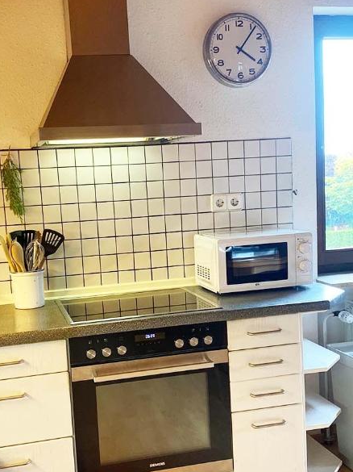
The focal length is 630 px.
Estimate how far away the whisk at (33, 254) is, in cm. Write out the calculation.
Edge pixels: (35, 240), (34, 271)
Physical size ~ 13.0 cm
Size in pixels = sqrt((35 - 34)**2 + (271 - 240)**2) = 31 px
Depth = focal length * physical size / size in pixels = 630 * 13.0 / 31 = 264.2 cm
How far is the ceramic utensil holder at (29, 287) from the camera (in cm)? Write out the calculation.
Edge pixels: (27, 271), (27, 309)
Physical size ~ 15.4 cm
Size in pixels = 309 - 271 = 38 px
Depth = focal length * physical size / size in pixels = 630 * 15.4 / 38 = 255.3 cm
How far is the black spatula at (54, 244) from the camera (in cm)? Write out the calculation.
Edge pixels: (48, 228), (48, 257)
Physical size ~ 12.4 cm
Size in pixels = 257 - 228 = 29 px
Depth = focal length * physical size / size in pixels = 630 * 12.4 / 29 = 269.4 cm
